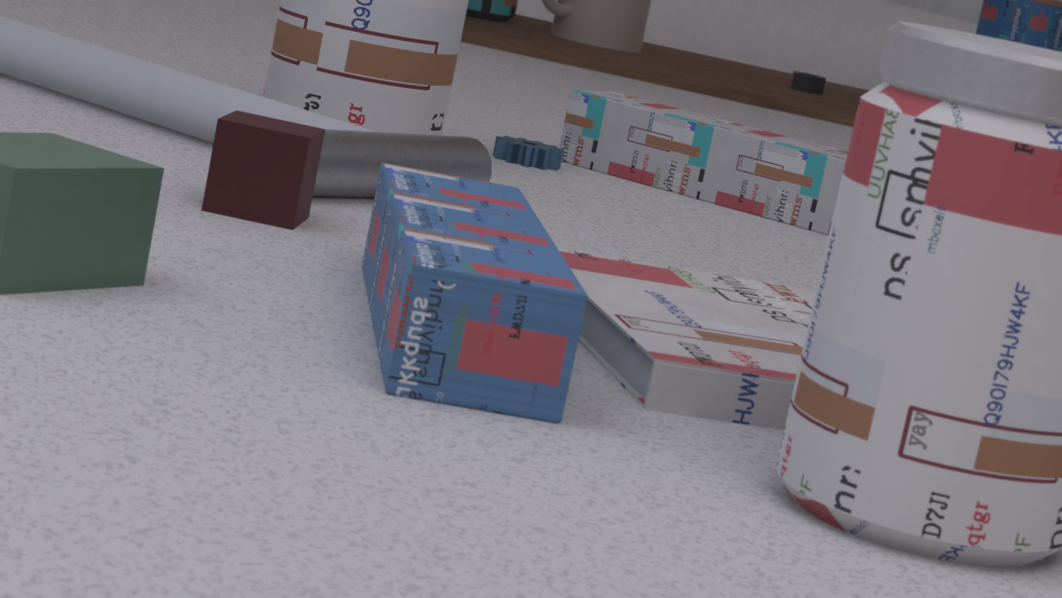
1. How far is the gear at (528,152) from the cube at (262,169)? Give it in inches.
12.7 inches
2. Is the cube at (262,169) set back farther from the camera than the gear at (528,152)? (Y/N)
N
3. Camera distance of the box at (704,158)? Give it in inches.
45.7 inches
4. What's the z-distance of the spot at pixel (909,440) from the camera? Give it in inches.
22.4 inches
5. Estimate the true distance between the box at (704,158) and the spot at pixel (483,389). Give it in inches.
21.5 inches
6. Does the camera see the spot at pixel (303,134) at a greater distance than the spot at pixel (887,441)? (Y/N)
Y
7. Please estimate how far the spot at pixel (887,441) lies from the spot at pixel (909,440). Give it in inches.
0.2 inches
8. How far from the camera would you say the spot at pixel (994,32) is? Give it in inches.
76.3 inches
